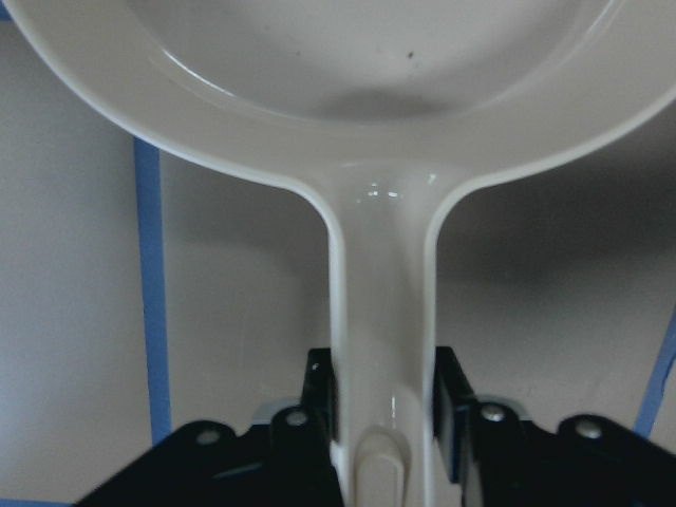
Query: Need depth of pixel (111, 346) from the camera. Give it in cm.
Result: 22.4 centimetres
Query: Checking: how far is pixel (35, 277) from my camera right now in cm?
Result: 21.2 centimetres
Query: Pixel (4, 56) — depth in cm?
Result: 18.3 centimetres
